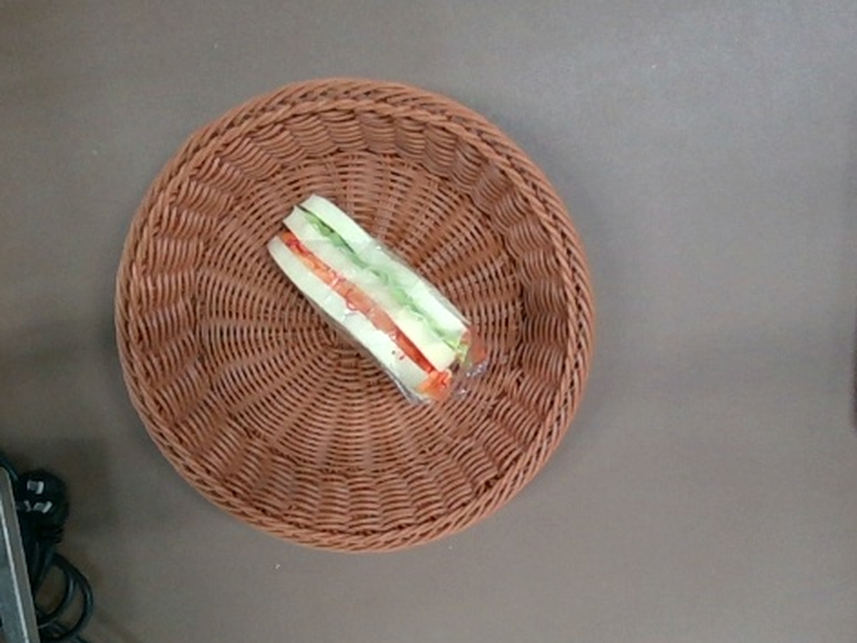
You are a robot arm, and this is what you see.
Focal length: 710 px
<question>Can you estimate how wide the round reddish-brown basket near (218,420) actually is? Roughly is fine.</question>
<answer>approximately 29 cm</answer>
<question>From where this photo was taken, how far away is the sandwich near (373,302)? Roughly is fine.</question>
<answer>approximately 38 cm</answer>
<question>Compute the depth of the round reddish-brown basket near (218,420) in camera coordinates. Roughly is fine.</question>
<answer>approximately 49 cm</answer>
